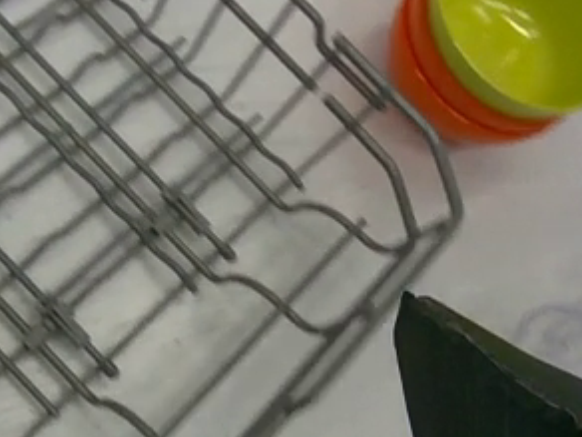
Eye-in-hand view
depth of the dish rack near (154, 40)
Measure in cm. Answer: 41.1 cm, roughly.
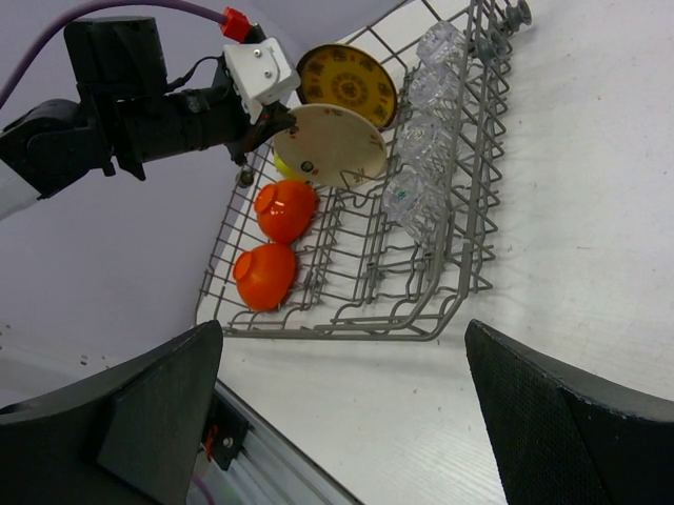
depth of pixel (125, 190)
Measure in cm. Answer: 77.8 cm, roughly.
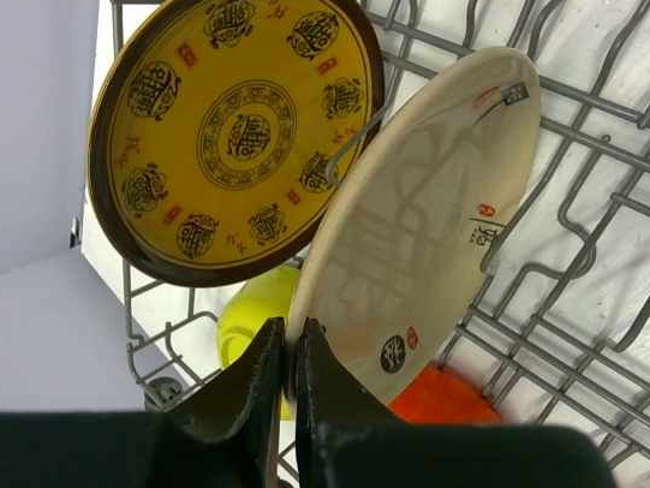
depth of the cream plate near (417, 228)
Measure in cm. Answer: 17.9 cm, roughly.
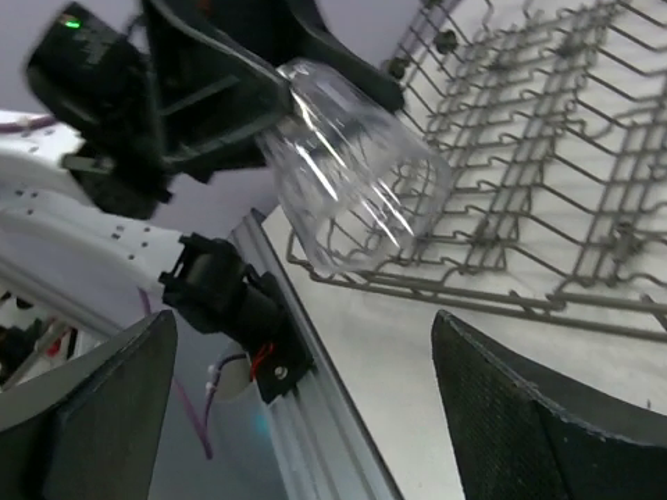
depth of the rack near (600, 129)
Measure in cm. Answer: 46.6 cm, roughly.
